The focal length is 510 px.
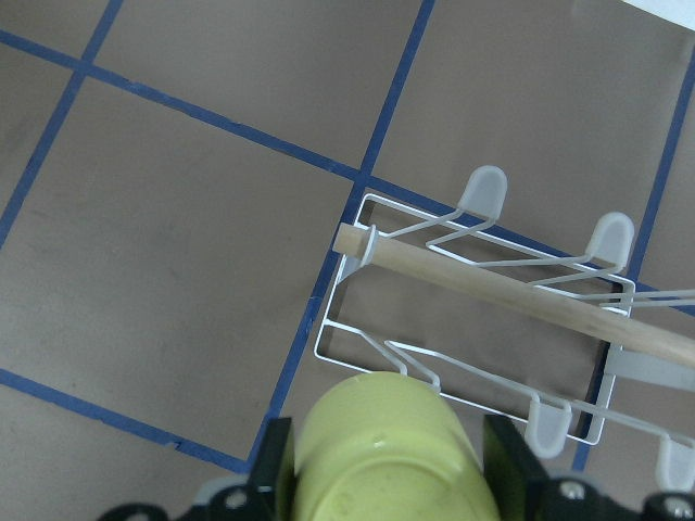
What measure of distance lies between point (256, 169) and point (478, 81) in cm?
19.7

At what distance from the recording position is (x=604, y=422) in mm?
394

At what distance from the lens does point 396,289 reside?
0.394 m

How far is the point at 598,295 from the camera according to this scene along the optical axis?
39.9 cm

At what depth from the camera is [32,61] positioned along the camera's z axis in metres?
0.392

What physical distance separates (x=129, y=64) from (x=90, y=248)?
14.8 cm

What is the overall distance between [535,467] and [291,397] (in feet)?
0.916

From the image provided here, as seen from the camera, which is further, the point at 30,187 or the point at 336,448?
the point at 30,187

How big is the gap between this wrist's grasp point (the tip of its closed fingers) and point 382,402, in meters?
0.013

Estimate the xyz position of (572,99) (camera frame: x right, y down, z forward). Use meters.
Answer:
(0.188, -0.136, 0.424)

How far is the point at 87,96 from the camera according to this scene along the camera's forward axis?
1.289ft

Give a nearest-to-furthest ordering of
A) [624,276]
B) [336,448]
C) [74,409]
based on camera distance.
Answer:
[336,448], [74,409], [624,276]

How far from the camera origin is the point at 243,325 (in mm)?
383

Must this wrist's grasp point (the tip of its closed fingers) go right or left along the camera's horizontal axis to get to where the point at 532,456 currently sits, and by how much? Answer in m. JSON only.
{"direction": "right", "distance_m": 0.034}

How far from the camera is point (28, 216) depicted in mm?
379

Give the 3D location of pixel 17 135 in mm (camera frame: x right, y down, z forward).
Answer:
(-255, -96, 385)

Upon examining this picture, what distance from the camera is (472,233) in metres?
0.401

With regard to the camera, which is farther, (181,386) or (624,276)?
(624,276)

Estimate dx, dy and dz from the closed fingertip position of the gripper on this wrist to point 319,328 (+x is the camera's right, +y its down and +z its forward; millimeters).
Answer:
(-34, -7, 219)

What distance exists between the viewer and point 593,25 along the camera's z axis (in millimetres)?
434

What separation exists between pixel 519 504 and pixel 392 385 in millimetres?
66

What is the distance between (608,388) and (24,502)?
44.3 cm

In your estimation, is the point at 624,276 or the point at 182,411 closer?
the point at 182,411

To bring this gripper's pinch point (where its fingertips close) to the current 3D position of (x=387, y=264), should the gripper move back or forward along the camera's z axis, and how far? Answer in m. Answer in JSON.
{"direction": "forward", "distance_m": 0.063}

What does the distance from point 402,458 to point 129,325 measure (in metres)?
0.298

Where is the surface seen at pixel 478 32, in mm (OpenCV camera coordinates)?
(108, -193, 425)

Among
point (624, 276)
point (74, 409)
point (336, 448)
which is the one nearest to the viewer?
point (336, 448)
